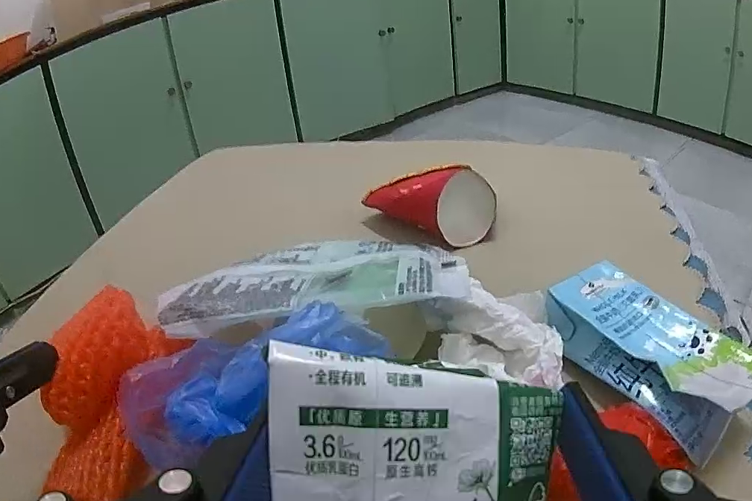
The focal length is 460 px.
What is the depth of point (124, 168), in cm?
127.5
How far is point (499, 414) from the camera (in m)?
0.098
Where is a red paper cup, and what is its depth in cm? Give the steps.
Pixel: (433, 204)
Opposite edges: (420, 230), (452, 165)
Size in pixels = √((452 - 420)² + (230 - 165)²) = 72 px
Real size ≈ 4.9 cm
Depth = focal length × real size / size in pixels = 460 × 4.9 / 72 = 31.3 cm
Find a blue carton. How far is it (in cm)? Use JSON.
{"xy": [642, 350], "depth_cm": 19.3}
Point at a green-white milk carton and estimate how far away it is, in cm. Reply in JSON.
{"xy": [396, 484], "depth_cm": 9.1}
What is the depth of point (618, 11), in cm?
177.8
